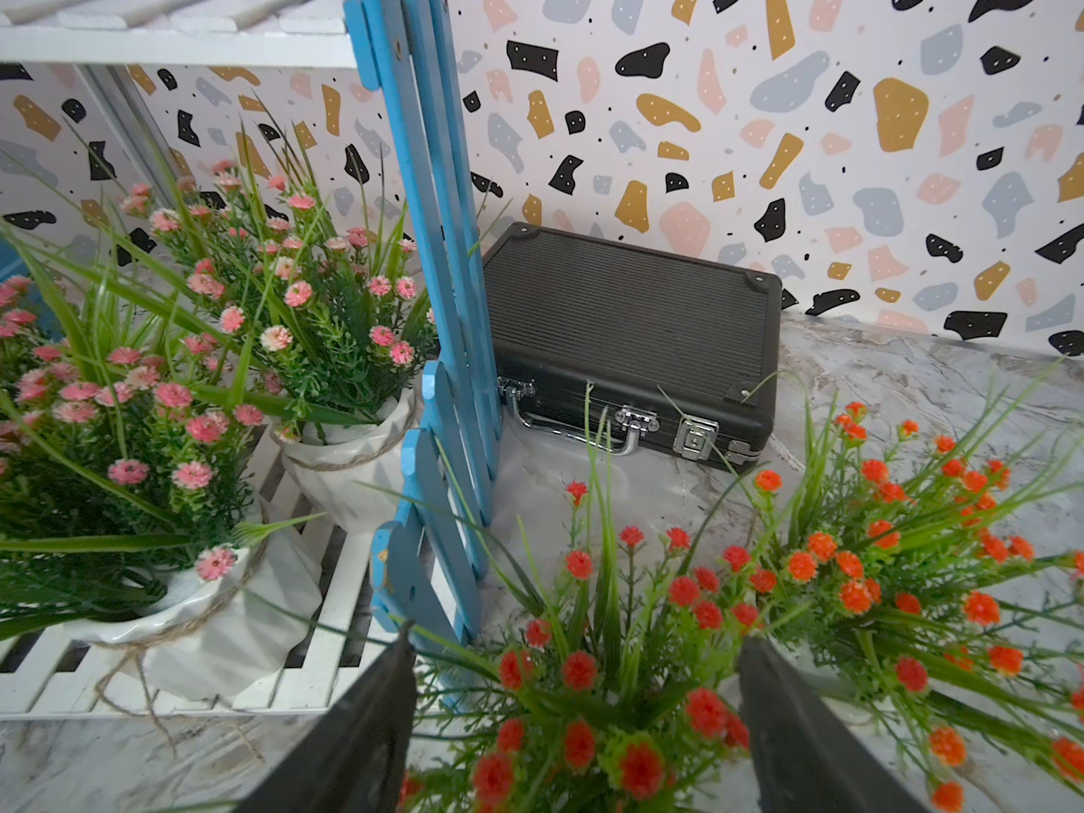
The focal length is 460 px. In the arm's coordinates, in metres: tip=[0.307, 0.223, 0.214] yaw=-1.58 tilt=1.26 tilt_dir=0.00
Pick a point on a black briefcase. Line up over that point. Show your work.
Black briefcase: at (653, 326)
Spot straight below the gripper: (583, 807)
Offset right in the picture: about 0.059 m
Offset up in the picture: about 0.296 m
Picture right, in the arm's axes = (cos(yaw), sin(yaw)) = (cos(-1.58), sin(-1.58)) = (-0.009, -1.000)
Picture up, in the arm's axes = (-sin(yaw), cos(yaw)) = (1.000, -0.009)
Move = offset right * picture right + offset up * picture up = 0.059 * (-0.009, -1.000) + 0.296 * (1.000, -0.009) = (0.295, -0.062) m
Goal = tip + move = (0.307, 0.223) + (0.295, -0.062) = (0.602, 0.161) m
Distance to move = sqrt(0.295^2 + (-0.062)^2) = 0.301 m
Already lined up (within 0.02 m)? 0.301 >= 0.02, so no
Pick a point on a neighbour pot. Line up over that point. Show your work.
Neighbour pot: at (211, 639)
Spot straight below the gripper: (583, 807)
Offset right in the picture: about -0.174 m
Offset up in the picture: about 0.046 m
Picture right, in the arm's axes = (cos(yaw), sin(yaw)) = (cos(-1.58), sin(-1.58)) = (-0.009, -1.000)
Picture up, in the arm's axes = (-sin(yaw), cos(yaw)) = (1.000, -0.009)
Move = offset right * picture right + offset up * picture up = -0.174 * (-0.009, -1.000) + 0.046 * (1.000, -0.009) = (0.048, 0.174) m
Goal = tip + move = (0.307, 0.223) + (0.048, 0.174) = (0.355, 0.397) m
Distance to move = sqrt(0.048^2 + 0.174^2) = 0.180 m
Already lined up (within 0.02 m)? 0.180 >= 0.02, so no
